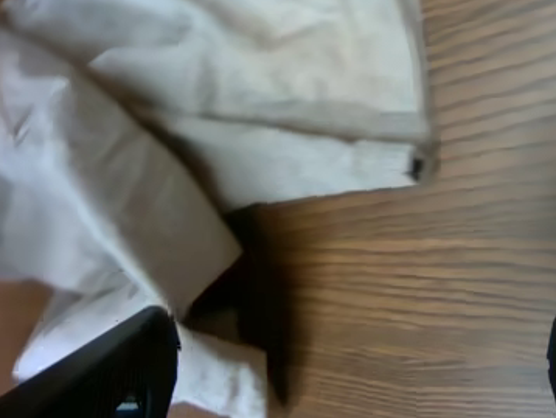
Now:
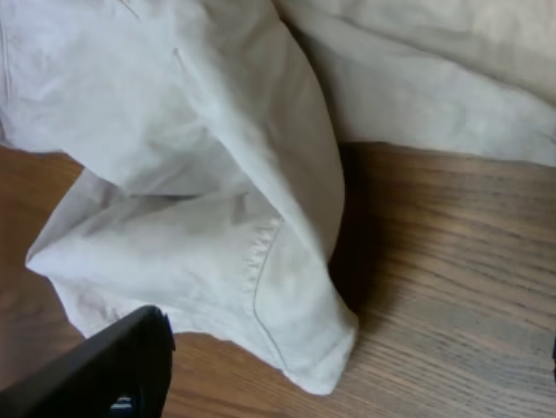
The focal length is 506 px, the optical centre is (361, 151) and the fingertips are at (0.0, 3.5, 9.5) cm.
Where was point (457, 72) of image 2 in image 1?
[279, 134]
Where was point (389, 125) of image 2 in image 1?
[253, 188]
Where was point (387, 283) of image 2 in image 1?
[301, 319]
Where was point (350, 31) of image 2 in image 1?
[206, 123]
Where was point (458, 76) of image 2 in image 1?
[280, 138]
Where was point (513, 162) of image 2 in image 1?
[345, 194]
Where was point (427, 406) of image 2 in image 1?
out of view
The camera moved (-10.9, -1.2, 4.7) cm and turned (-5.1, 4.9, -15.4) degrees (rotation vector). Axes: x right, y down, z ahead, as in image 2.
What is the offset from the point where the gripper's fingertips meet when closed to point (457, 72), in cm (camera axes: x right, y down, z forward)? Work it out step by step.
In image 1: (279, 134)
Lens distortion: small
With the camera's turn undone = (279, 134) rotated by (5.1, -4.9, 15.4) degrees = (247, 61)
Shift in x = 247 - 457 = -210 px
Pixels from centre = 247 - 361 = -114 px
Depth = (focal length * move right - pixels from centre * move ahead) / shift = (506 * (-10.9) - (-114) * 4.7) / (-210) = (-5515.4 - (-535.8)) / (-210) = -4979.6 / (-210) = 23.7 cm
Right of the camera = (x - centre x) * depth / focal length = (457 - 361) * 23.7 / 506 = 4.5 cm
Down from the camera = (y - centre y) * depth / focal length = (72 - 151) * 23.7 / 506 = -3.7 cm
Offset = (right, down, depth) - fingertips = (4.5, -3.7, 23.7) - (0.0, 3.5, 9.5) = (4.5, -7.2, 14.2) cm
Between the fingers? no
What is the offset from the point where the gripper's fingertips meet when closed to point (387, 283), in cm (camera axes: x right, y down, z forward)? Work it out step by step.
In image 1: (301, 319)
Lens distortion: small
With the camera's turn undone = (301, 319) rotated by (5.1, -4.9, 15.4) degrees = (222, 246)
Shift in x = 222 - 387 = -165 px
Pixels from centre = 222 - 361 = -139 px
Depth = (focal length * move right - pixels from centre * move ahead) / shift = (506 * (-10.9) - (-139) * 4.7) / (-165) = (-5515.4 - (-653.3)) / (-165) = -4862.1 / (-165) = 29.5 cm
Right of the camera = (x - centre x) * depth / focal length = (387 - 361) * 29.5 / 506 = 1.5 cm
Down from the camera = (y - centre y) * depth / focal length = (283 - 151) * 29.5 / 506 = 7.7 cm
Offset = (right, down, depth) - fingertips = (1.5, 7.7, 29.5) - (0.0, 3.5, 9.5) = (1.5, 4.2, 20.0) cm
Between the fingers? no
